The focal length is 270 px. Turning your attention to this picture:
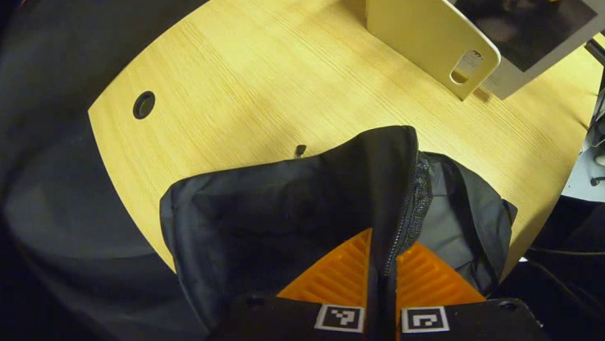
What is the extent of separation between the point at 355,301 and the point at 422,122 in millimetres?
323

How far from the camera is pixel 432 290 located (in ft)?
0.28

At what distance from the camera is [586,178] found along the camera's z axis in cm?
94.7

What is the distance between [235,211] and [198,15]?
44.2 centimetres

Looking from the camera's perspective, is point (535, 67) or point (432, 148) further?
point (432, 148)

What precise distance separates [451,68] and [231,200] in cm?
35.3

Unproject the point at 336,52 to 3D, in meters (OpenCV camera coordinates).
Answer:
(0.046, -0.208, 0.371)

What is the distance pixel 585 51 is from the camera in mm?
292

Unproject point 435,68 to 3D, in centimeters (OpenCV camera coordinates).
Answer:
(18.9, -16.8, 31.9)

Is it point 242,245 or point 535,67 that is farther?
point 242,245

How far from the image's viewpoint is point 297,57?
37.9 cm

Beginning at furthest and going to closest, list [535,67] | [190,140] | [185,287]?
[190,140] > [185,287] > [535,67]

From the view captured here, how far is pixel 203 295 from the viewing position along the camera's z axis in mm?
287

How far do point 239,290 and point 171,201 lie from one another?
0.479 feet

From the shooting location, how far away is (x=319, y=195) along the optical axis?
12.29 inches

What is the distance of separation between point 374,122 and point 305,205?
0.16 m

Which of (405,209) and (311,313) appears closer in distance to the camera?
(311,313)

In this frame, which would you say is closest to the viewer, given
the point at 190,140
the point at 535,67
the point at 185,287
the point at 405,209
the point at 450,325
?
the point at 450,325

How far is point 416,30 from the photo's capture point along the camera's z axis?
0.909 ft

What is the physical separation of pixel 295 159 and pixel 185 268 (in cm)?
21.8

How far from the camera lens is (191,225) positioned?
304 mm

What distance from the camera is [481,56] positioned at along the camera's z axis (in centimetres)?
22.7

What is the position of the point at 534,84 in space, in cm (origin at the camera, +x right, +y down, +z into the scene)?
(41.7, -17.1, 31.5)
